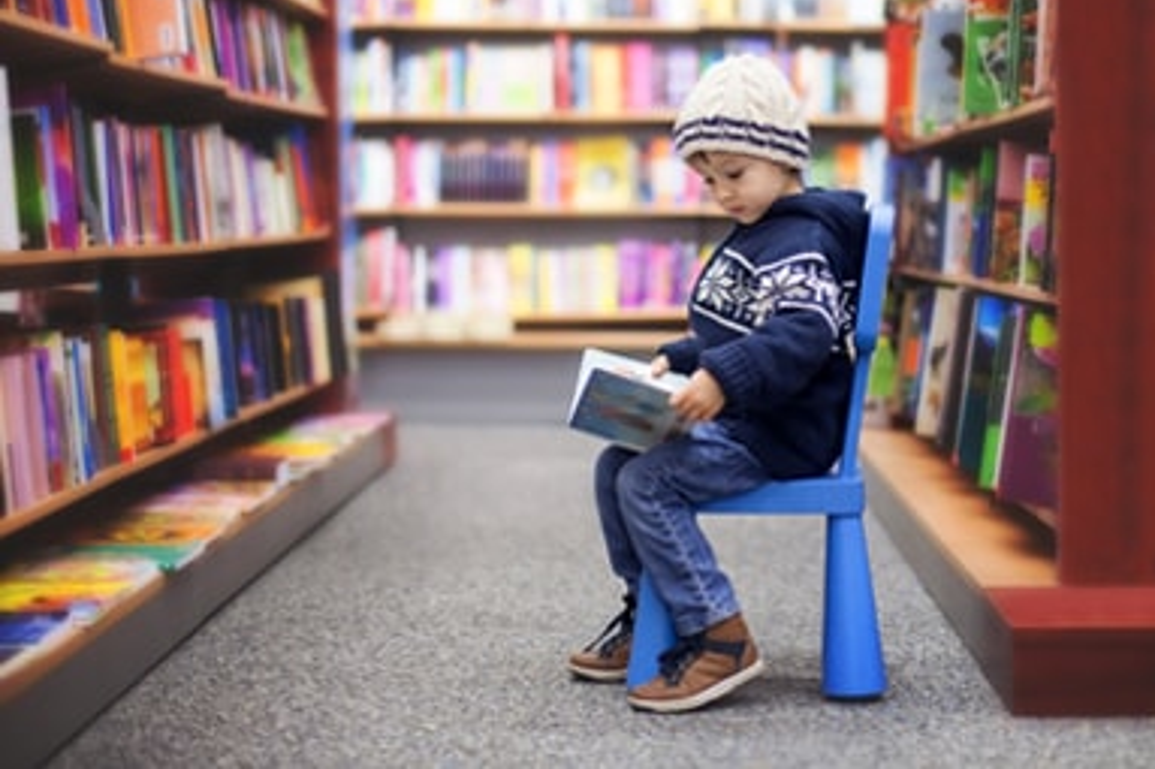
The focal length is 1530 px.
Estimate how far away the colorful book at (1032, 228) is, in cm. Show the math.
Opposite edges: (1038, 152), (1032, 286)
Real size ≈ 22.0 cm
Apparent size = √((1038 − 1032)² + (286 − 152)²) = 134 px
Distance from the camera = focal length × real size ÷ apparent size = 1530 × 22.0 ÷ 134 = 251.2 cm
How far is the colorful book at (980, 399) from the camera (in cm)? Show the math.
Opposite edges: (994, 296), (971, 479)
Real size ≈ 34.5 cm
Apparent size = √((994 − 971)² + (479 − 296)²) = 184 px
Distance from the camera = focal length × real size ÷ apparent size = 1530 × 34.5 ÷ 184 = 286.9 cm
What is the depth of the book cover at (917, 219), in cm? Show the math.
Opposite edges: (921, 156), (918, 266)
Real size ≈ 26.4 cm
Apparent size = √((921 − 918)² + (266 − 156)²) = 110 px
Distance from the camera = focal length × real size ÷ apparent size = 1530 × 26.4 ÷ 110 = 367.2 cm
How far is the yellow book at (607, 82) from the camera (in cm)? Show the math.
Opposite edges: (607, 42), (607, 113)
Real size ≈ 24.7 cm
Apparent size = 113 − 42 = 71 px
Distance from the camera = focal length × real size ÷ apparent size = 1530 × 24.7 ÷ 71 = 532.3 cm
